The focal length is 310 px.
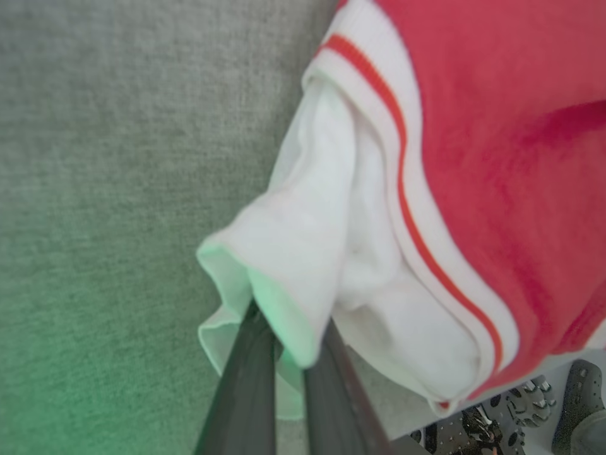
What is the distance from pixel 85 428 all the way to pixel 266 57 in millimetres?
117

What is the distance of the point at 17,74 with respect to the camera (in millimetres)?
57

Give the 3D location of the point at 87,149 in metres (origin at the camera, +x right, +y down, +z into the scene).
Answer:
(-0.050, -0.018, 0.067)

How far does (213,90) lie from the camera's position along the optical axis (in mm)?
78

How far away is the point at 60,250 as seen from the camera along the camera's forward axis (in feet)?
0.229

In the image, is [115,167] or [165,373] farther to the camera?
[165,373]

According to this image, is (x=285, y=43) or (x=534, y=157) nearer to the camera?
(x=285, y=43)

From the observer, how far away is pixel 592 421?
2.352 feet

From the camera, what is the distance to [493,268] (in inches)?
4.46

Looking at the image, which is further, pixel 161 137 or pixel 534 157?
pixel 534 157

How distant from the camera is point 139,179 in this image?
75 millimetres

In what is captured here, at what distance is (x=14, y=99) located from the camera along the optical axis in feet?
0.191

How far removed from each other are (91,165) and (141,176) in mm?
11

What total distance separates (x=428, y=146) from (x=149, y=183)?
0.271ft

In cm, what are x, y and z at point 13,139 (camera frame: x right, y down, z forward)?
(-6.1, -1.9, 6.0)

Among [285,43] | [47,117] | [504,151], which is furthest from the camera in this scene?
[504,151]

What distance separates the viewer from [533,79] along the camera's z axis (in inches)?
3.80

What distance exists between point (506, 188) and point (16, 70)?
0.142 metres

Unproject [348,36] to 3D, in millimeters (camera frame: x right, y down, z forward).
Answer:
(12, -50, 79)

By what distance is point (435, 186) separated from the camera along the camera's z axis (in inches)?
4.08

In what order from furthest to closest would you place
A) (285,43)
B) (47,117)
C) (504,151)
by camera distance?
(504,151) → (285,43) → (47,117)

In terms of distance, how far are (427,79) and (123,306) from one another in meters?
0.107

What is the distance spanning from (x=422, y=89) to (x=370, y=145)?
0.074 ft
